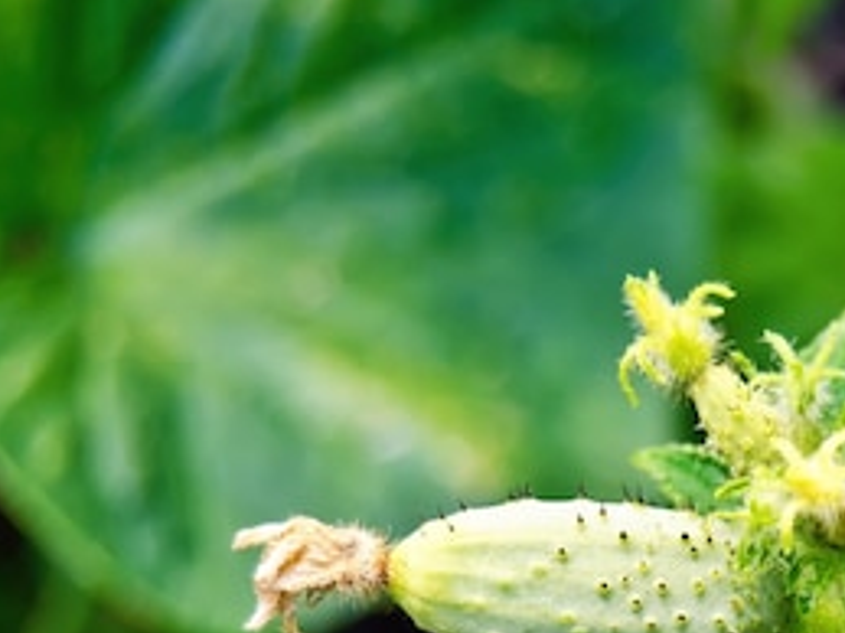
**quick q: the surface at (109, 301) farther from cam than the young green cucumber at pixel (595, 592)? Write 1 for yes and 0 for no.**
1

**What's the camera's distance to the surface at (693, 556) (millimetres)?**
366 millimetres

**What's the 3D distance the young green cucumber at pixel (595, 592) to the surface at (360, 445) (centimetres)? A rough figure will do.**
27 centimetres

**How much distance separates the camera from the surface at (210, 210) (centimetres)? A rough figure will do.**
65 centimetres

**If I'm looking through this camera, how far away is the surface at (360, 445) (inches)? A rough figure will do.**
25 inches

